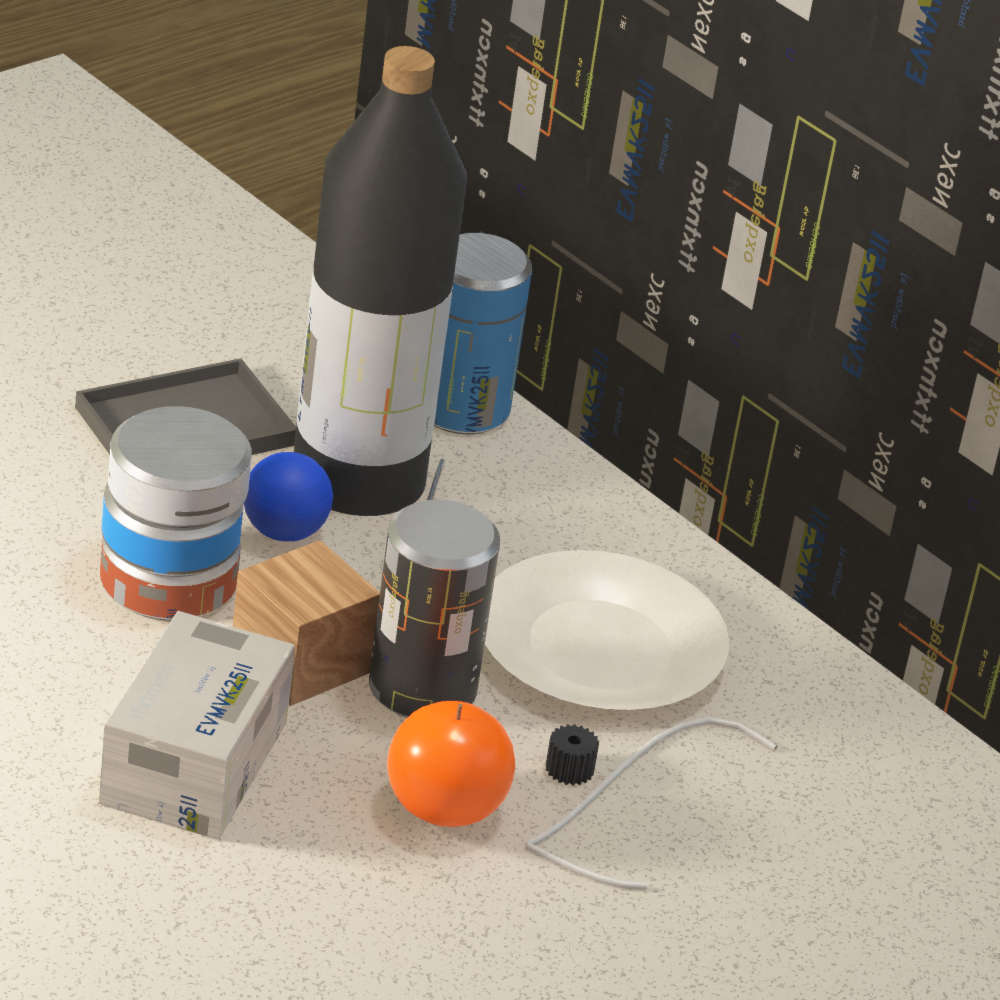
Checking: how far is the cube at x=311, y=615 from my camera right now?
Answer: 2.10m.
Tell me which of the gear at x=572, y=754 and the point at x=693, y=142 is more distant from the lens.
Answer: The point at x=693, y=142.
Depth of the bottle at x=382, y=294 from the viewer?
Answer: 2.19m.
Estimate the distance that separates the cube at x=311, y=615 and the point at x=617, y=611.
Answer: 0.23m.
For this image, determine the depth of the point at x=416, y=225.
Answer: 2.16m.
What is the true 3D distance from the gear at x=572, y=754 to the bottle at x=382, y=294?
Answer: 0.31m.
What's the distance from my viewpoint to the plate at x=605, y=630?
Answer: 2.21m.
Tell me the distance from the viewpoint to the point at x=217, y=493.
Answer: 2.13m.
